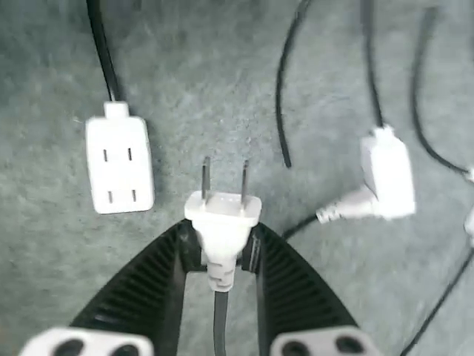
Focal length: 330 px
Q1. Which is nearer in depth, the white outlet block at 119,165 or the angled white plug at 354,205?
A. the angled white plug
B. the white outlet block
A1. B

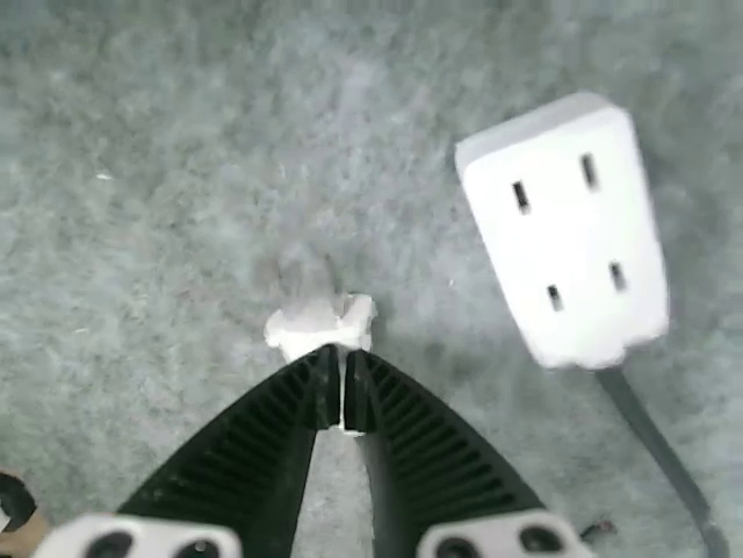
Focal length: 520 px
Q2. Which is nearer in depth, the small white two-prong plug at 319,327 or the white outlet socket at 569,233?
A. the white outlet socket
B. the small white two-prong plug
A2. A

